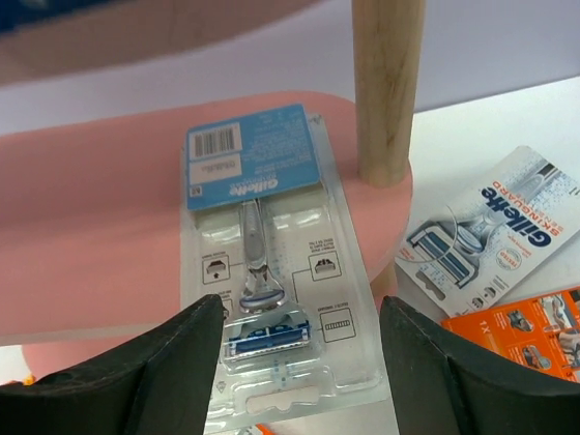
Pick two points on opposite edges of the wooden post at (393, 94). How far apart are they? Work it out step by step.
Physical size ≈ 2.8 cm
Endpoints: (355, 94), (414, 94)
Size in pixels = 414 - 355 = 59 px
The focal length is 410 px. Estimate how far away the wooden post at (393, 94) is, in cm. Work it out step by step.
Depth = focal length * physical size / size in pixels = 410 * 2.8 / 59 = 19.5 cm
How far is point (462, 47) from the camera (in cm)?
45.6
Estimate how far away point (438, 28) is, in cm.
43.2
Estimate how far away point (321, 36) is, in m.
0.431
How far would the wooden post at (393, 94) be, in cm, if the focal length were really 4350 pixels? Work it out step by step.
Depth = focal length * physical size / size in pixels = 4350 * 2.8 / 59 = 206.4 cm
